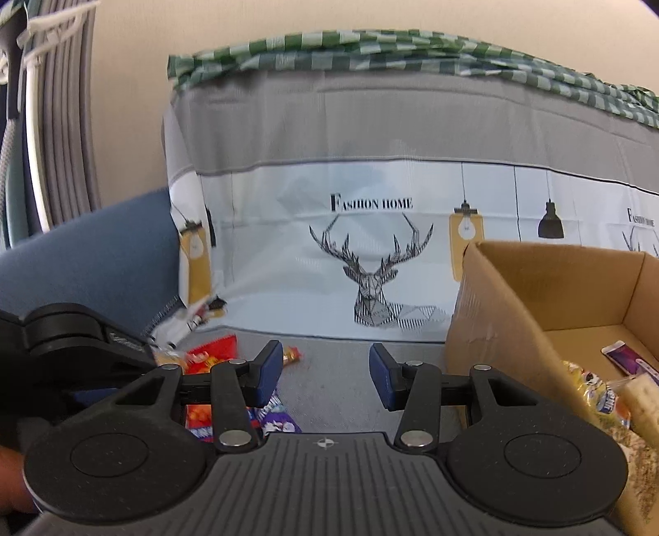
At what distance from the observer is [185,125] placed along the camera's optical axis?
0.426m

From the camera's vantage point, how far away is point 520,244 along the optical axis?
9.92 inches

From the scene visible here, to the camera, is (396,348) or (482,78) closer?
(396,348)

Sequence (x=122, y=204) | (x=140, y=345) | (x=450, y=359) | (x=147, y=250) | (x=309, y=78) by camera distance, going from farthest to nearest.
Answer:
(x=309, y=78)
(x=122, y=204)
(x=147, y=250)
(x=450, y=359)
(x=140, y=345)

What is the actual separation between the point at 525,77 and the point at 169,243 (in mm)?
670

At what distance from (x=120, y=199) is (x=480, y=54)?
37.67 inches

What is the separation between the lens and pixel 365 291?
0.445m

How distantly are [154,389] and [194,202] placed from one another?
0.384 metres

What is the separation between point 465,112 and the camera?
0.431m

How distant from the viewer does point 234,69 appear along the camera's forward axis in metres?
0.428

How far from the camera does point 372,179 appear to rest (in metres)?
0.463

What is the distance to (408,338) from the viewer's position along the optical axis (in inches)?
13.70

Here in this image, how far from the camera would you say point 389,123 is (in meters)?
0.450

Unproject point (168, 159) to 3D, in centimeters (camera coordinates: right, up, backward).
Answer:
(-24.4, 18.1, -41.0)

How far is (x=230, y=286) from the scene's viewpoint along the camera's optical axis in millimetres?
468

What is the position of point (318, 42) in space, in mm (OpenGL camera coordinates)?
(-11, 384, -401)

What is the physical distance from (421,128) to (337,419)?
1.447 feet

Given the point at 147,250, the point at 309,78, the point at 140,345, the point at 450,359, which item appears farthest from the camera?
the point at 309,78

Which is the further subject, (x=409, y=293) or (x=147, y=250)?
(x=409, y=293)

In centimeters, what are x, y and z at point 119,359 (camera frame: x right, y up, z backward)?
(-9.5, -3.8, -11.5)

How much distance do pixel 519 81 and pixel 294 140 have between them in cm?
44.1

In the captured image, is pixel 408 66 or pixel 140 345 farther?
pixel 408 66

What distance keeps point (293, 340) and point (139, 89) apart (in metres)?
0.788
